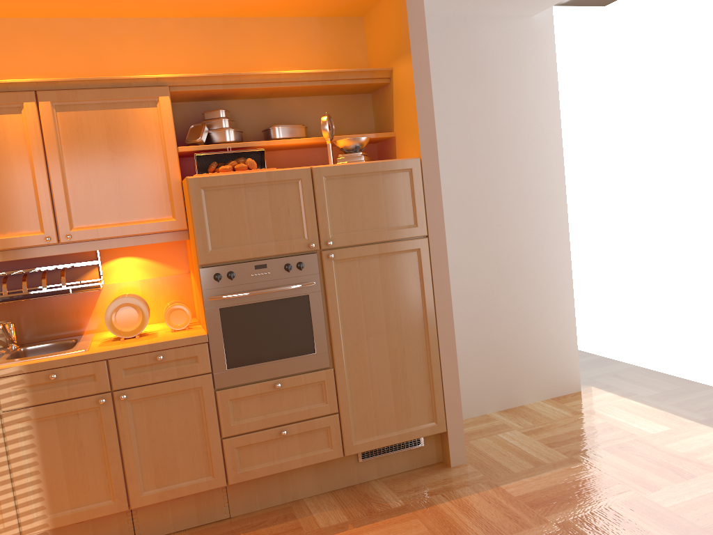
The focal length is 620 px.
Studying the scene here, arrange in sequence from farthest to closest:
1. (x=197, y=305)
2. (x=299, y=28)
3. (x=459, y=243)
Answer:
(x=459, y=243) > (x=299, y=28) > (x=197, y=305)

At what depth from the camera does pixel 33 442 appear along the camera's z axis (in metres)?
2.71

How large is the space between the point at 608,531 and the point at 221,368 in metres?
1.86

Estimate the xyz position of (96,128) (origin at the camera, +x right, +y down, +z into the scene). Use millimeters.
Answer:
(-1247, -666, 2961)

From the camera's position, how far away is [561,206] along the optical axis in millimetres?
4267

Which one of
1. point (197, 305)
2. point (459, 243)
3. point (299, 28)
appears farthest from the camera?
point (459, 243)

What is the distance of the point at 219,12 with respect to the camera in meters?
3.36

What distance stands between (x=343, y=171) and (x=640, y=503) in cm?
209

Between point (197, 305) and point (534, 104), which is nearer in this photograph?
point (197, 305)

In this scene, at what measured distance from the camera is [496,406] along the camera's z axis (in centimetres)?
418

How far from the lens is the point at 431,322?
3311 millimetres

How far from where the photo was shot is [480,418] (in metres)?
4.09

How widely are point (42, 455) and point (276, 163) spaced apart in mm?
1909

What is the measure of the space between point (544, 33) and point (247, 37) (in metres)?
2.01

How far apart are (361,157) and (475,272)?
132cm

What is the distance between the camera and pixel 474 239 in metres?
4.05

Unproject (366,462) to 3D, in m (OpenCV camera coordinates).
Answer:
(0.05, 1.05, 3.33)

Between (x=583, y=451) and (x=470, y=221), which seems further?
(x=470, y=221)

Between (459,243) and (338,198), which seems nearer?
(338,198)

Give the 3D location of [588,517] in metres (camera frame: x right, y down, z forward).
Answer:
(1.03, 1.11, 2.75)

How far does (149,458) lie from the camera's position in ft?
9.43

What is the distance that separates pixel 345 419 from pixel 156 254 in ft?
4.48

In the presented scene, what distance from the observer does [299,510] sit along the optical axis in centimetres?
310
